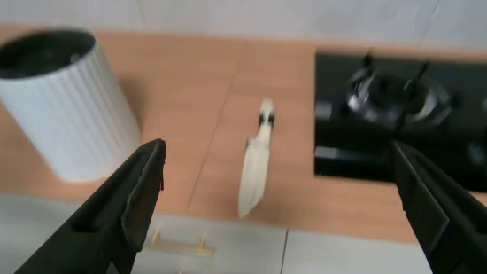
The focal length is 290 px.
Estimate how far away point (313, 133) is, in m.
0.555
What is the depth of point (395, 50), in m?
0.759
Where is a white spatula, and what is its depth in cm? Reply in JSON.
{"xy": [255, 164], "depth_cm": 49.1}
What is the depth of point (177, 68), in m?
0.704
